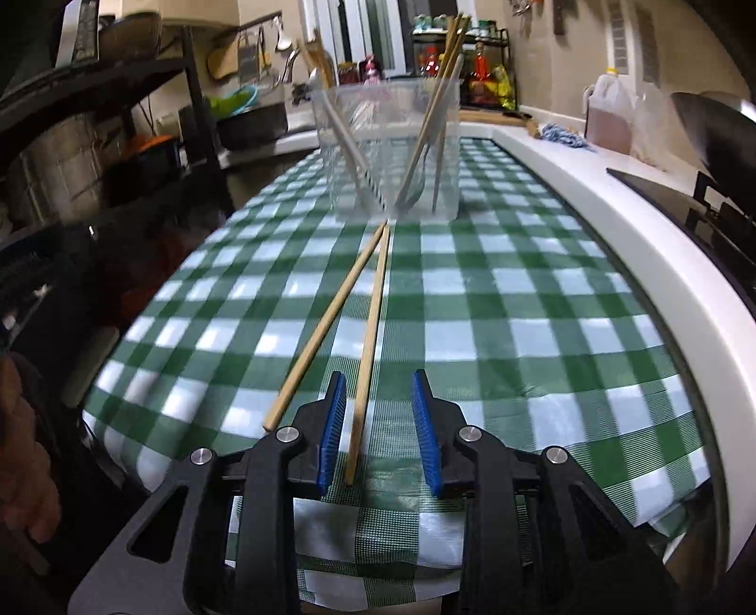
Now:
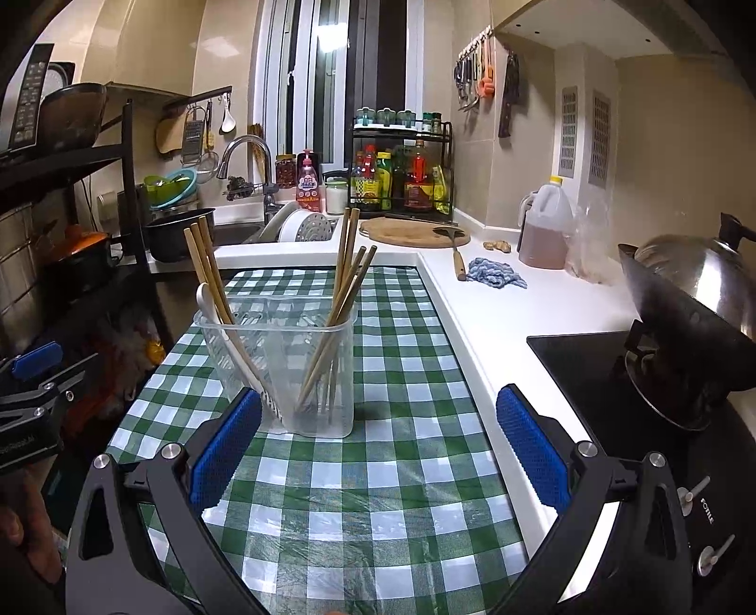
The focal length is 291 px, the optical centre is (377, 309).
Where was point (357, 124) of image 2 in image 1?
[416, 30]
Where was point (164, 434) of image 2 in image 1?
[248, 243]
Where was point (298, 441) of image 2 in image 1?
[402, 224]
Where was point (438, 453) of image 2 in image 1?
[546, 235]
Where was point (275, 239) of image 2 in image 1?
hidden
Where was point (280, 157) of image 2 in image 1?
[341, 66]
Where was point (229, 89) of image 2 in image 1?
[279, 13]
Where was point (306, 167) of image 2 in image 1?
[369, 71]
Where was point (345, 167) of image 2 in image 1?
[408, 71]
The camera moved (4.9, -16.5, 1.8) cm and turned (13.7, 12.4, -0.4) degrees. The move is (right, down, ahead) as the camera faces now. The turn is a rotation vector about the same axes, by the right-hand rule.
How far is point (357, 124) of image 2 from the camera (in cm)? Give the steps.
Match in image 1: (416, 30)
Lens distortion: too large to triangulate
Depth ≈ 93.3 cm
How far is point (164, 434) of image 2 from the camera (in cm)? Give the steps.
Match in image 1: (248, 243)
Lens distortion: too large to triangulate
Depth ≈ 26.6 cm
